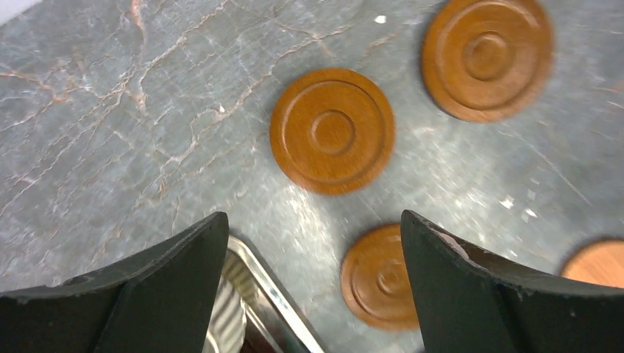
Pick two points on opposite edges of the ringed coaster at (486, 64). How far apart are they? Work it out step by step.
Real size ≈ 10.8 cm
Edge pixels: (422, 61), (551, 61)
Apparent size = 551 − 422 = 129 px
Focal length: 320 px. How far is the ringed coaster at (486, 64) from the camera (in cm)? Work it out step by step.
Depth = focal length × real size ÷ apparent size = 320 × 10.8 ÷ 129 = 26.8 cm
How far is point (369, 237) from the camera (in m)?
0.296
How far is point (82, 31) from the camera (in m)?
0.274
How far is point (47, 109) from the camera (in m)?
0.288
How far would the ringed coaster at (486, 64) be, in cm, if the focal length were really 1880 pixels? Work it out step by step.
Depth = focal length × real size ÷ apparent size = 1880 × 10.8 ÷ 129 = 157.4 cm
